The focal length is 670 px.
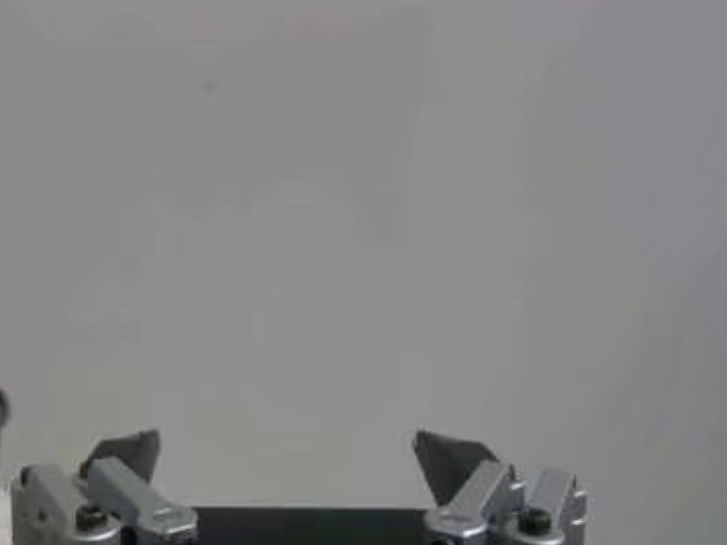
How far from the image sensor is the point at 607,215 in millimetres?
521

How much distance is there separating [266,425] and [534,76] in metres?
0.345

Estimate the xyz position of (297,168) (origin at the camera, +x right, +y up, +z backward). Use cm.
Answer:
(-5.7, 8.6, -55.3)

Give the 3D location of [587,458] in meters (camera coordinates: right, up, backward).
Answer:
(0.161, -0.137, -0.519)

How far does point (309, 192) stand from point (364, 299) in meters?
0.098

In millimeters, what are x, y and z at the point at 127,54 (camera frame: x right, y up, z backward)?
(-212, 196, -577)

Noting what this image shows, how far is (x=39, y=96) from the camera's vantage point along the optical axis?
23.12 inches

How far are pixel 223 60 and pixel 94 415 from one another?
33.6 centimetres

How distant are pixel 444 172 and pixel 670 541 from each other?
31.3cm

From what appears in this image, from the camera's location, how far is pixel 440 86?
0.534 m

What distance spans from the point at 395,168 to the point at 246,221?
13.1cm

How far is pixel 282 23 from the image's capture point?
562mm

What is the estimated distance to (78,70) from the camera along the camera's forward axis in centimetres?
58.3

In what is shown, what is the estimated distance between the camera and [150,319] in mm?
574

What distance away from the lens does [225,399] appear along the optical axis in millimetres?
561

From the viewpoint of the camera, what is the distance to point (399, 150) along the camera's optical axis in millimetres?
537

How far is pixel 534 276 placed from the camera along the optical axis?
0.525 meters

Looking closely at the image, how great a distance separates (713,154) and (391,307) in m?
0.251
